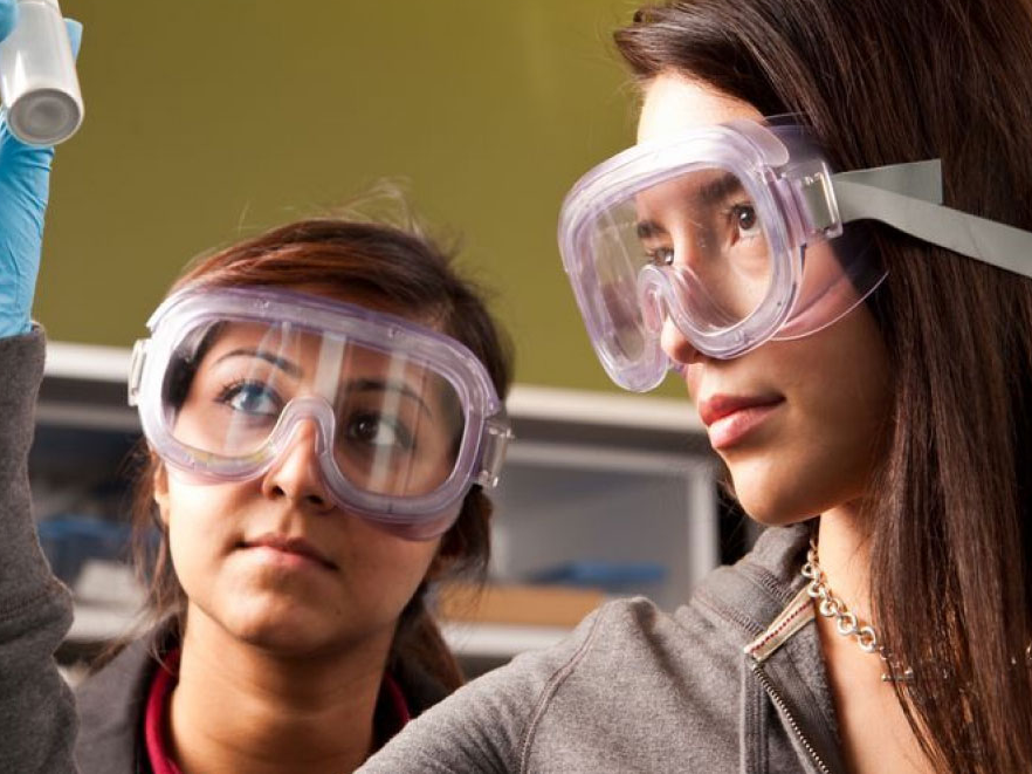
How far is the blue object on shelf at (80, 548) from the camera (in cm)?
303.9
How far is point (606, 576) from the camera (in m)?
3.492
